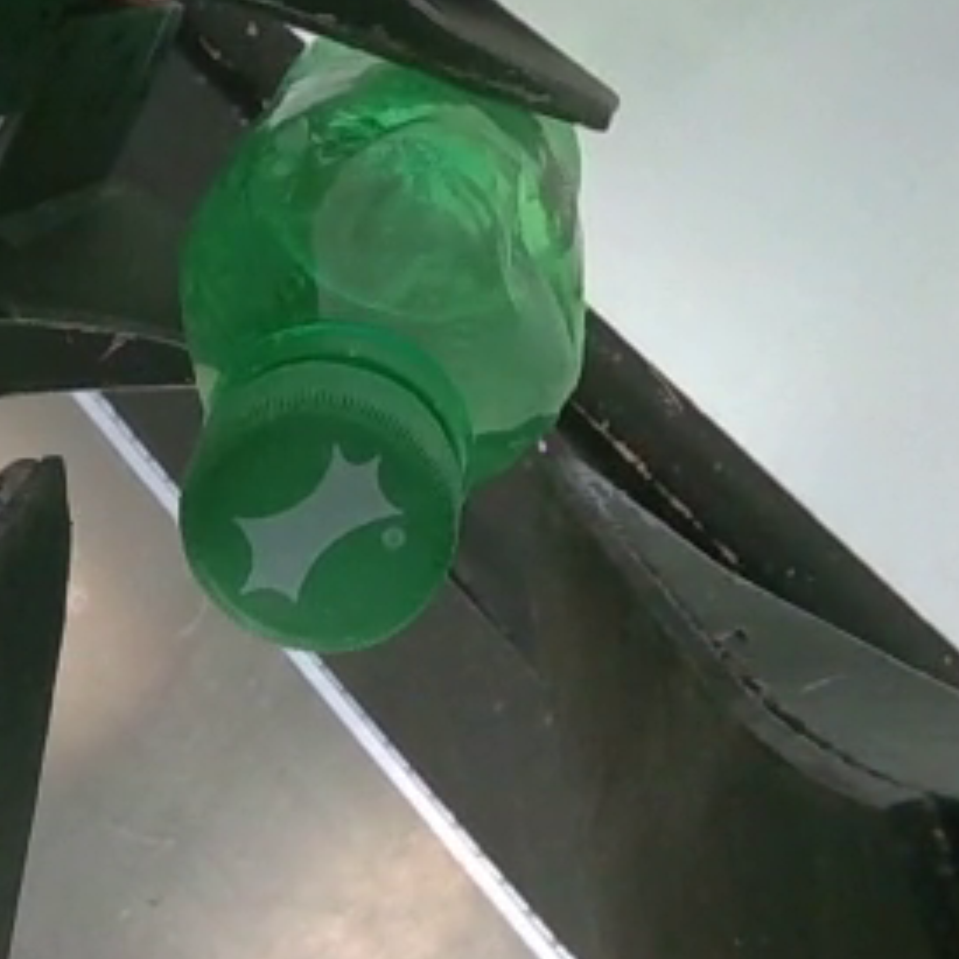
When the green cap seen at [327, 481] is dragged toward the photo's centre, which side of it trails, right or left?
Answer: left
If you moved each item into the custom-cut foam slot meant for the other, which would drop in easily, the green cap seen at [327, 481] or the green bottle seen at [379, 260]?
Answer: the green cap
